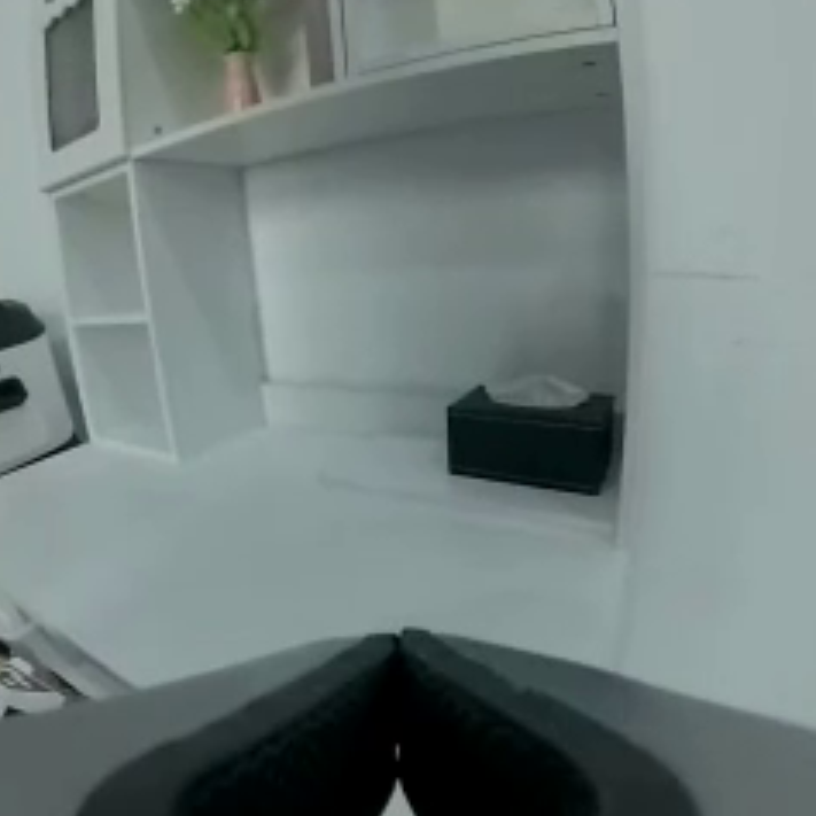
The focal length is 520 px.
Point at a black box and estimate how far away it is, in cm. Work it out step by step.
Position in the image: (531, 438)
Opposite edges: (524, 483), (540, 377)
Size in pixels = sqrt((540 - 524)^2 + (483 - 377)^2) = 107 px
True size ≈ 13.9 cm
Distance from the camera = focal length * true size / size in pixels = 520 * 13.9 / 107 = 67.6 cm
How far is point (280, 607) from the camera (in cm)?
46.9
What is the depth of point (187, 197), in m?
0.804
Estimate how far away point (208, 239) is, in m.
0.852
